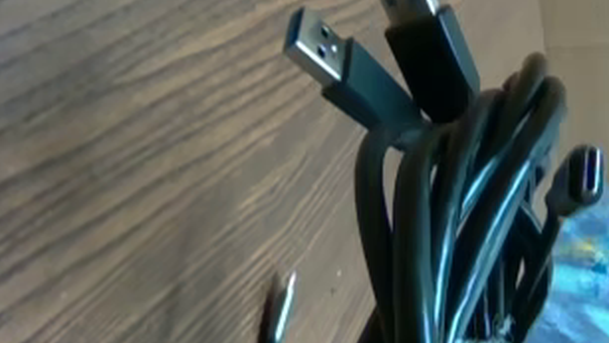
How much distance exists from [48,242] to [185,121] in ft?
0.22

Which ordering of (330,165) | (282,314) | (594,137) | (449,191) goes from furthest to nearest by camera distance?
(594,137) > (330,165) > (282,314) > (449,191)

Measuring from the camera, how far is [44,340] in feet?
0.65

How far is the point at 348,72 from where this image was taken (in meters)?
0.14

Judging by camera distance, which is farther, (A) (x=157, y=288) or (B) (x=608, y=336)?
(B) (x=608, y=336)

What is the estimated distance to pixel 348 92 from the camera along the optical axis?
0.14 meters

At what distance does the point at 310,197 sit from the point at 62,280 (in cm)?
13.7

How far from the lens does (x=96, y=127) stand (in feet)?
0.70

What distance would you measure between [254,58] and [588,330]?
37.66 inches

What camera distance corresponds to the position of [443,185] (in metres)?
0.09

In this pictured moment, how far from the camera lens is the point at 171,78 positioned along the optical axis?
241 millimetres

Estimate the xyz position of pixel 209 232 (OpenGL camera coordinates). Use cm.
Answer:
(-3.4, -2.3, -25.6)

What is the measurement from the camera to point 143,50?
0.755 feet

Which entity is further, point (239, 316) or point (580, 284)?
point (580, 284)

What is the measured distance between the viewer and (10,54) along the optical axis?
190mm

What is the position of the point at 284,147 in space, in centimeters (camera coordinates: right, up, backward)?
(-0.8, 1.1, -29.9)

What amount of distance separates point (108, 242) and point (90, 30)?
0.215ft
